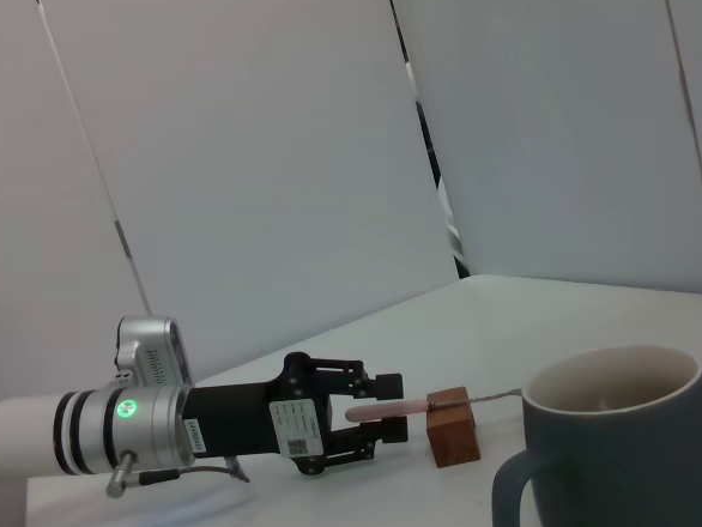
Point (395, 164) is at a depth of 38.4 inches.
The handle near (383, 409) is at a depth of 20.5 inches.
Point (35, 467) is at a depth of 19.1 inches.
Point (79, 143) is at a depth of 33.0 inches.
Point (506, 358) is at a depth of 25.7 inches.
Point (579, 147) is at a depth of 29.6 inches.
